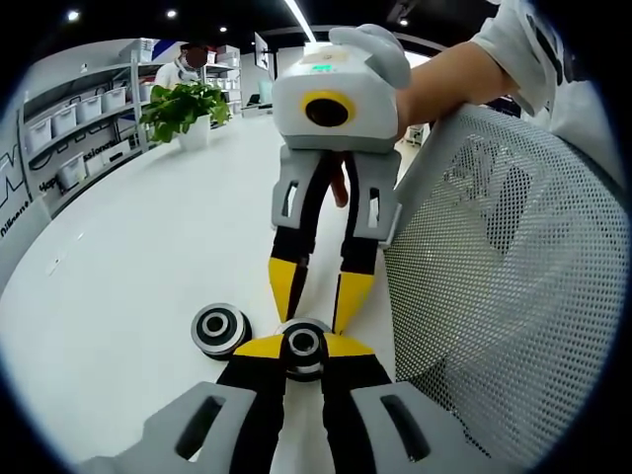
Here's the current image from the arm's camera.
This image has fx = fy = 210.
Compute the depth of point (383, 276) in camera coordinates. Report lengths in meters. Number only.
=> 0.188
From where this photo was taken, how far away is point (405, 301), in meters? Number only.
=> 0.184
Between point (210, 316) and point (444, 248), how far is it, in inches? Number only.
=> 8.1
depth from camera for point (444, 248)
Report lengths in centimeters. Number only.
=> 16.8
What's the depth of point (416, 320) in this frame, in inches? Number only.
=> 6.3
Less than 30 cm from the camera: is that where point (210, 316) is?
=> yes
